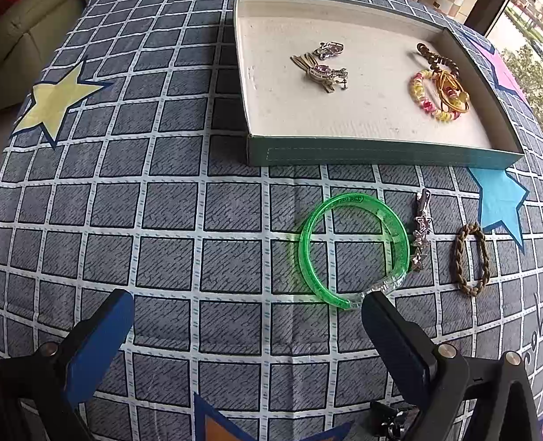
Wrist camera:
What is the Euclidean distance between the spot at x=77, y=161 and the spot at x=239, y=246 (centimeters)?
15.2 cm.
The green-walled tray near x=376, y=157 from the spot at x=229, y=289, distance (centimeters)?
13.7 cm.
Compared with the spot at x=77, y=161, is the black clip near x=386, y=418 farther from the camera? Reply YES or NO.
NO.
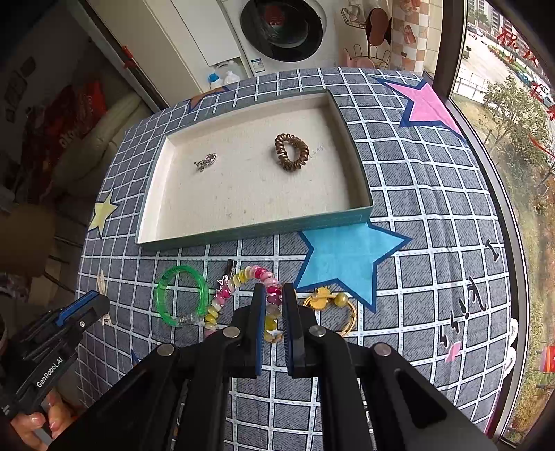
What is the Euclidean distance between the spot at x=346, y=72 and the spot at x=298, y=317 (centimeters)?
44.5 cm.
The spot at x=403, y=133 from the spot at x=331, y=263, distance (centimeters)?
21.9 cm.
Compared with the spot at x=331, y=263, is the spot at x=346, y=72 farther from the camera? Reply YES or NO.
YES.
